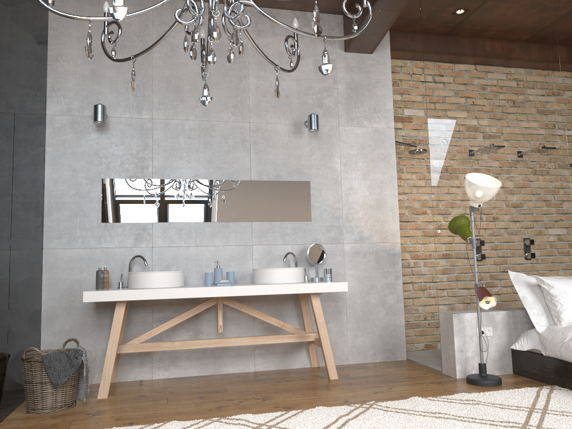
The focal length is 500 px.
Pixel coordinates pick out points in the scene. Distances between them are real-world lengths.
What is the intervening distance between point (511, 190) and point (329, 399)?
2463mm

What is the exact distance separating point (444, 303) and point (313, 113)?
2.02 metres

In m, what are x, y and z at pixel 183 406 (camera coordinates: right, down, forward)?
(-0.68, 1.27, 3.28)

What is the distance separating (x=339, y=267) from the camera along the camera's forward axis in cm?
461

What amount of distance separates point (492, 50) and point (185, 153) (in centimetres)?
293

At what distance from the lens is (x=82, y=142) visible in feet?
13.8

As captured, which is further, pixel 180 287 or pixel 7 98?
pixel 180 287

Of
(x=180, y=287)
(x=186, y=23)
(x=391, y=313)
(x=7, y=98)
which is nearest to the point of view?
(x=186, y=23)

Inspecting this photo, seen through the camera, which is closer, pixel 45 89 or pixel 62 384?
pixel 62 384

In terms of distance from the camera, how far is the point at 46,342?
3980 millimetres

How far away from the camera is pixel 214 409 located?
3184mm

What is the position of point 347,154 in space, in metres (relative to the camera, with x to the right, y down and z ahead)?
(0.59, -0.58, 4.75)

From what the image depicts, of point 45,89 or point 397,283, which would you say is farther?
point 397,283

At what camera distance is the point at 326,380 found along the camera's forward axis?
154 inches

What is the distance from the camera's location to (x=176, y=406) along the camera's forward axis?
328 centimetres

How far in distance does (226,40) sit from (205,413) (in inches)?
127

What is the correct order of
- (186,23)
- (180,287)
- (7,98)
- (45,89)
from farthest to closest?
1. (45,89)
2. (180,287)
3. (7,98)
4. (186,23)

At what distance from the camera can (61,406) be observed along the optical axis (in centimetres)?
325

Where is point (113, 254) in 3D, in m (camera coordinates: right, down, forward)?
(-1.45, 0.34, 4.17)

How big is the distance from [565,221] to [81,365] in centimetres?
420

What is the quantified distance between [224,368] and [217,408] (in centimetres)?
107

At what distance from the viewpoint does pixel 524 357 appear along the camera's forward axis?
3.83 metres

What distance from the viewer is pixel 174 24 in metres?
2.32
